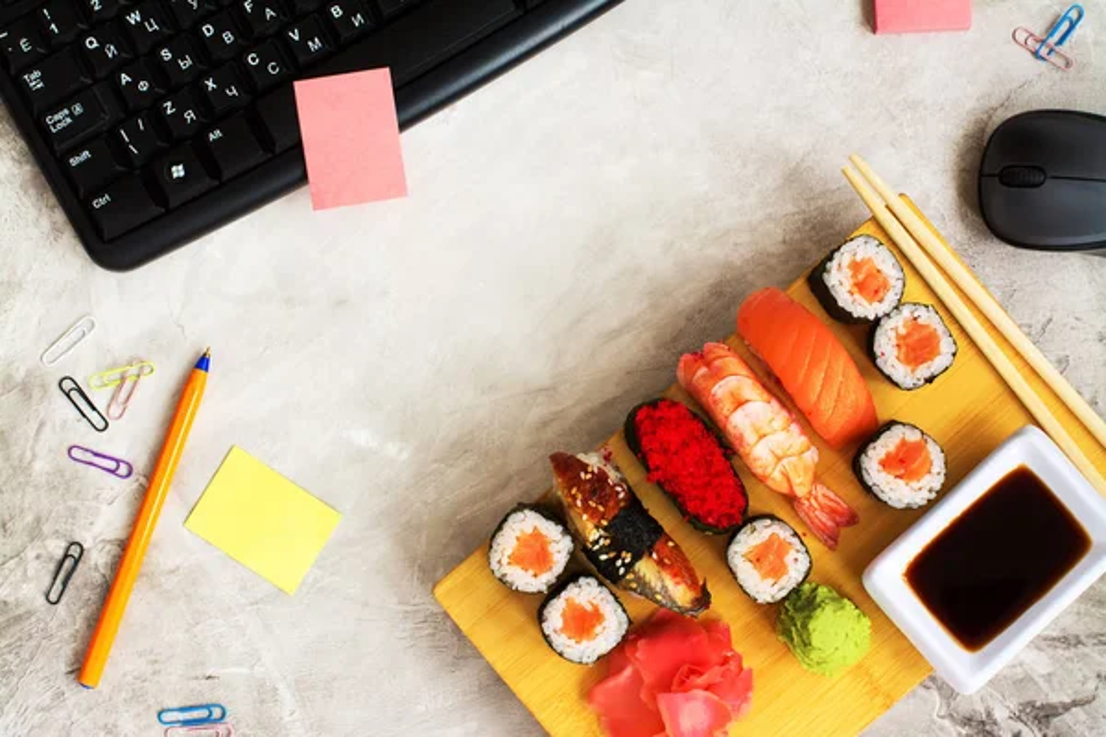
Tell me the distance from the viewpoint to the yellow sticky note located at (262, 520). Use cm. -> 60.3 cm
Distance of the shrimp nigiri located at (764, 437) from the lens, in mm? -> 561 mm
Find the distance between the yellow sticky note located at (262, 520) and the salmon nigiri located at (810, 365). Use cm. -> 22.9 cm
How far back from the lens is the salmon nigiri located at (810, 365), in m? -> 0.563 m
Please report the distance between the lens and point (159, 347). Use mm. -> 604 mm
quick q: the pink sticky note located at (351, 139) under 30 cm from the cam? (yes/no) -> no
